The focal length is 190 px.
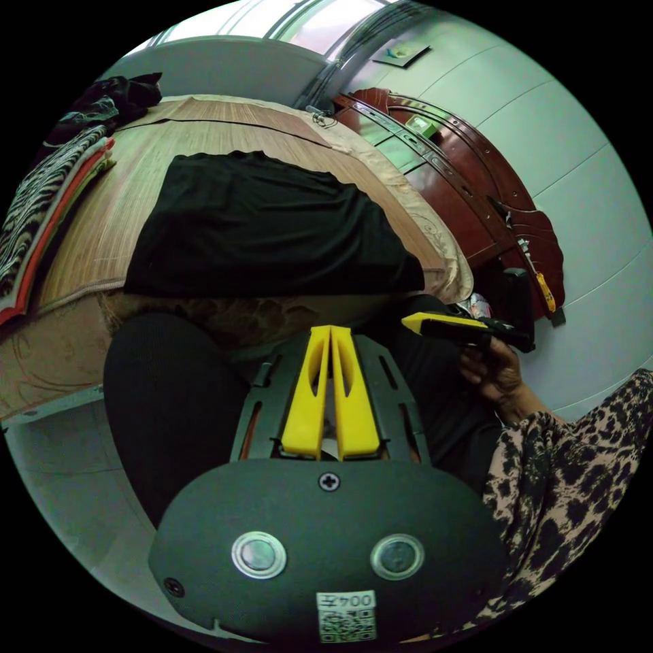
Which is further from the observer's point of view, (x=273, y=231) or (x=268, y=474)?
(x=273, y=231)

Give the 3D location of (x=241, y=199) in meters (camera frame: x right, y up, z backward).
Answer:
(-0.162, 0.248, -0.286)

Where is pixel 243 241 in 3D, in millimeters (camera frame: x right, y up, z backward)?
(-129, 140, -257)

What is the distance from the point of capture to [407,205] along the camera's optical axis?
0.790m

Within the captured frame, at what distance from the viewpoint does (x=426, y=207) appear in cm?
80.3

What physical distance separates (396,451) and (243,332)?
0.981 feet

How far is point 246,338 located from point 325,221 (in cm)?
29.1

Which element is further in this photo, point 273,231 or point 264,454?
point 273,231

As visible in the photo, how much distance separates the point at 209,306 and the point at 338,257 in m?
0.237

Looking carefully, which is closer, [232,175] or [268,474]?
[268,474]

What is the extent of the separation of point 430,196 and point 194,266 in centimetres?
118.3

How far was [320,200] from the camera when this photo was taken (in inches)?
16.07

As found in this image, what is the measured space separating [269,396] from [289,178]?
52.9 centimetres

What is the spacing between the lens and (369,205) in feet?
1.693

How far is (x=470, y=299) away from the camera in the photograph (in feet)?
2.476

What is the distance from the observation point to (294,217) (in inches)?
13.22

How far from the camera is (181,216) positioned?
20.1 centimetres

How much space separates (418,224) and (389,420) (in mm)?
973

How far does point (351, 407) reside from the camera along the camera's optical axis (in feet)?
0.246

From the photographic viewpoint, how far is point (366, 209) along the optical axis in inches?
19.36

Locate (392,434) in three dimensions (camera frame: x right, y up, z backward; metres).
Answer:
(0.024, -0.038, -0.064)

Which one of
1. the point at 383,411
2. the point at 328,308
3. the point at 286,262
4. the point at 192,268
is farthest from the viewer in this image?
the point at 328,308

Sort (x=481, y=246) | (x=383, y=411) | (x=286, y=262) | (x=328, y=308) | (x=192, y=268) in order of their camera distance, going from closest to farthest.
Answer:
(x=383, y=411) → (x=192, y=268) → (x=286, y=262) → (x=328, y=308) → (x=481, y=246)
